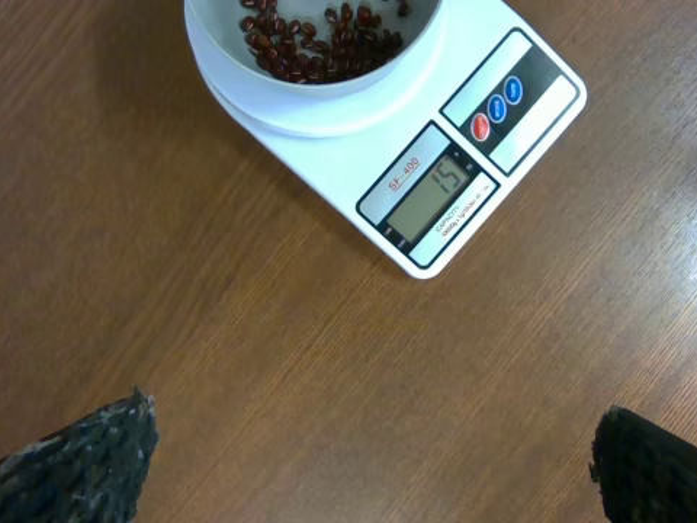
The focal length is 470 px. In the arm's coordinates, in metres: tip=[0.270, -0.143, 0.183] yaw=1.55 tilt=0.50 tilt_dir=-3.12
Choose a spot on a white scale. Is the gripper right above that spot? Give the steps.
White scale: at (437, 138)
Spot straight below the gripper: (388, 331)
Gap right in the picture ≈ 0.028 m
Gap up in the picture ≈ 0.112 m
Picture right, in the arm's axes = (cos(yaw), sin(yaw)) = (cos(1.55), sin(1.55)) = (0.021, 1.000)
Picture up, in the arm's axes = (-sin(yaw), cos(yaw)) = (-1.000, 0.021)
Move = gap right × picture right + gap up × picture up = 0.028 × (0.021, 1.000) + 0.112 × (-1.000, 0.021) = (-0.111, 0.030) m
Goal = tip + move = (0.270, -0.143) + (-0.111, 0.030) = (0.159, -0.113) m
Distance to move = √((-0.111)² + 0.030²) = 0.115 m
Lined up (within 0.02 m)? 0.115 ≥ 0.02, so no
